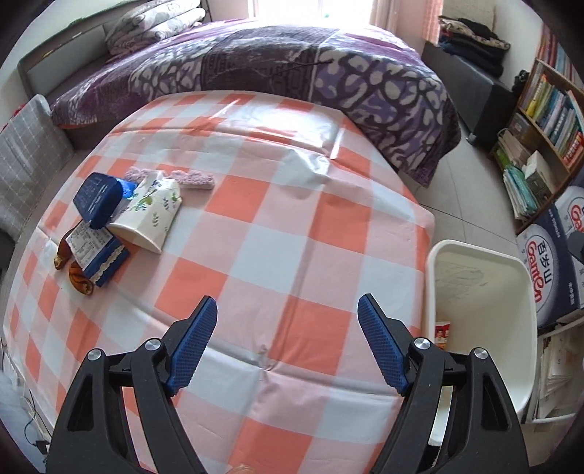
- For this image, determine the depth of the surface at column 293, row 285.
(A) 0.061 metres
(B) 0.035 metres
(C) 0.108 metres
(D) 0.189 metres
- (D) 0.189 metres
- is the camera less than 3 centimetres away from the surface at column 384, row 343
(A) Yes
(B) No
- (B) No
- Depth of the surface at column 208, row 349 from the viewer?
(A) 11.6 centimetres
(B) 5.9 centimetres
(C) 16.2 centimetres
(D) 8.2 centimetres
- (C) 16.2 centimetres
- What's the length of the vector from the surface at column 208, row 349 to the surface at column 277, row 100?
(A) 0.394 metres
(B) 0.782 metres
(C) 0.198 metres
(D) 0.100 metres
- (A) 0.394 metres
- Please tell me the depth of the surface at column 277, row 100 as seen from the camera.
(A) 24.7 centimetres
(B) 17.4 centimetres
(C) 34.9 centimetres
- (C) 34.9 centimetres
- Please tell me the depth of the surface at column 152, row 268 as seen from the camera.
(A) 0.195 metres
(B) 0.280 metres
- (A) 0.195 metres
